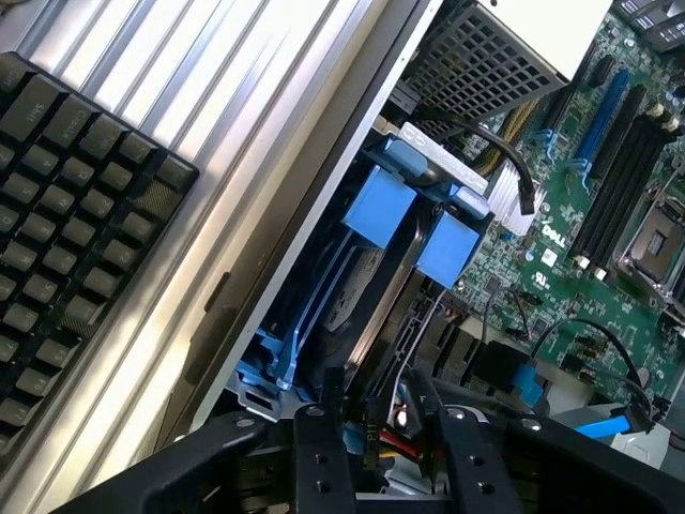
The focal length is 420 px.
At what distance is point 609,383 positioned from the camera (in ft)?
1.214

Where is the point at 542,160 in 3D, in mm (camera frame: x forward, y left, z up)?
(338, -161, 82)

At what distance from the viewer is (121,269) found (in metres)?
0.250

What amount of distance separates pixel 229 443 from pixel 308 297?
9.2 cm

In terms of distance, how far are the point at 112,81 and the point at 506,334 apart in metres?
0.341

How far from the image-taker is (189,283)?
0.949 ft

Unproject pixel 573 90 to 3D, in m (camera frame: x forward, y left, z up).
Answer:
(0.336, -0.186, 0.138)

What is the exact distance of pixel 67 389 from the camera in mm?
270

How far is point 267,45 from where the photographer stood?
297 mm

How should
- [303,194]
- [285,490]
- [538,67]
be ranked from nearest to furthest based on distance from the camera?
[285,490] < [303,194] < [538,67]

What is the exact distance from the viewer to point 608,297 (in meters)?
0.365

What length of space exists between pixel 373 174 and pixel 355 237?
0.129 feet

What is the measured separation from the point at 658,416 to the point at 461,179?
33.9 cm

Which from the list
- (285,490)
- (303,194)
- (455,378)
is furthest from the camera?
(455,378)

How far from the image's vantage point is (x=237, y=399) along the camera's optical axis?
0.508 ft

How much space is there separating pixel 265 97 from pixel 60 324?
199mm

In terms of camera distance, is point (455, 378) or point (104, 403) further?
point (104, 403)

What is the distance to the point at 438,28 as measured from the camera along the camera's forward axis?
0.591ft

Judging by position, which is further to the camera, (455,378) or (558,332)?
(558,332)

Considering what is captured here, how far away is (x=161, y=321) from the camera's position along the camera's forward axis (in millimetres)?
285

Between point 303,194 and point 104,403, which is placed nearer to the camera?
point 303,194

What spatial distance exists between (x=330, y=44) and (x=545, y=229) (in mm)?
223

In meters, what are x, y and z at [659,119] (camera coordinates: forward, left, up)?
(0.352, -0.269, 0.120)
